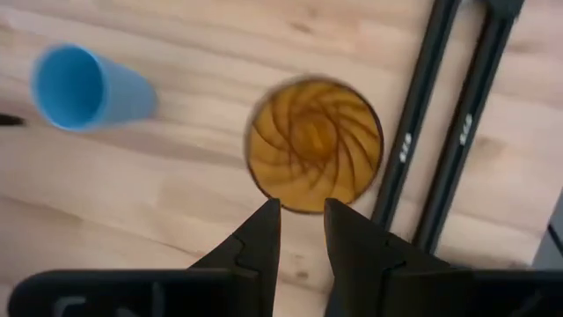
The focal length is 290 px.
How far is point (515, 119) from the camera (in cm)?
31.6
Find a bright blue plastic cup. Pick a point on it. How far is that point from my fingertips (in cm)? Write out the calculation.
Where the fingertips would meet: at (306, 208), depth: about 10.9 cm
Bright blue plastic cup: at (92, 95), depth: about 32.8 cm
Ahead = object depth - fingertip depth = 32.8 - 10.9 = 21.9 cm
Right of the fingertips: about -22.5 cm
Down from the fingertips: about -9.3 cm
Total distance = sqrt(ahead^2 + right^2 + down^2) = sqrt(21.9^2 + (-22.5)^2 + (-9.3)^2) = 32.7 cm
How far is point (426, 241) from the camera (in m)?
0.327
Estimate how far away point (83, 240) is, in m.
0.398
